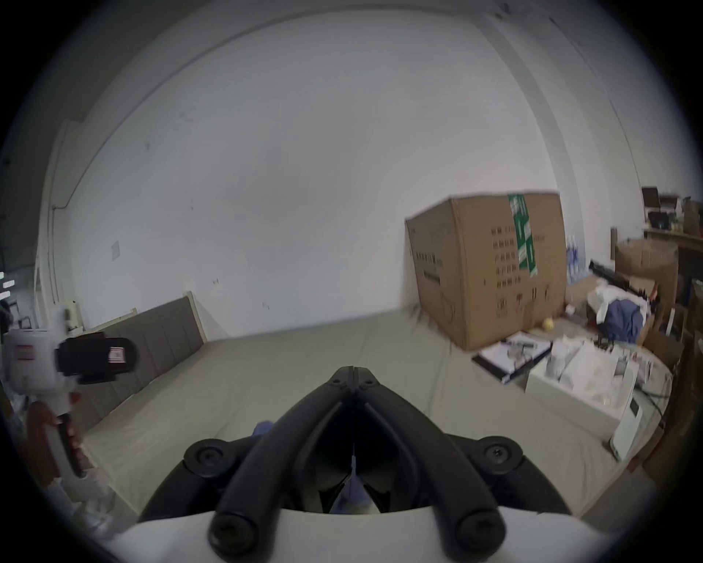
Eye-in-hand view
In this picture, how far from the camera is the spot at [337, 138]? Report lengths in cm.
~104.2 centimetres.
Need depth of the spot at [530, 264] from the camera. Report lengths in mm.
~542 millimetres.
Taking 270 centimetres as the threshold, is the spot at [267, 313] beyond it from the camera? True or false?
False.
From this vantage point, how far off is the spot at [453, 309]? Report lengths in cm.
~68.1 centimetres.
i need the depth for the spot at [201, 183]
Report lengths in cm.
~108.0 centimetres.
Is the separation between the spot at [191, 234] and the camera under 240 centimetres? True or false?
True.
